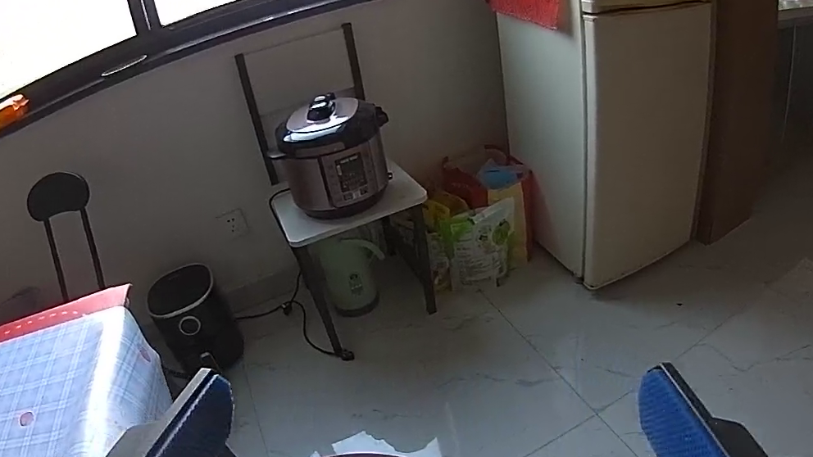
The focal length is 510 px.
Where in the image do you see the pressure cooker, and how far from the camera (in inches)?

column 333, row 156, 47 in

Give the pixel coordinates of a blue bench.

not in the image

Give a pixel on the black bin, and its distance along the optical axis in inches.

column 194, row 312, 52 in

